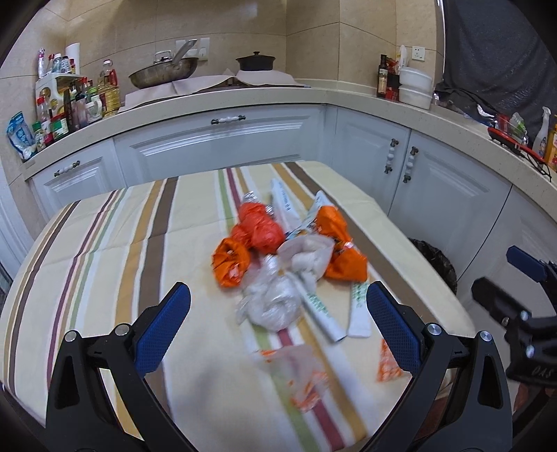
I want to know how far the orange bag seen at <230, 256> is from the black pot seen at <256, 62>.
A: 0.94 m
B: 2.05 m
A
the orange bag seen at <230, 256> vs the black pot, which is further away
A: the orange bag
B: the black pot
B
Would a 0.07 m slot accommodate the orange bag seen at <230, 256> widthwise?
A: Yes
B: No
A
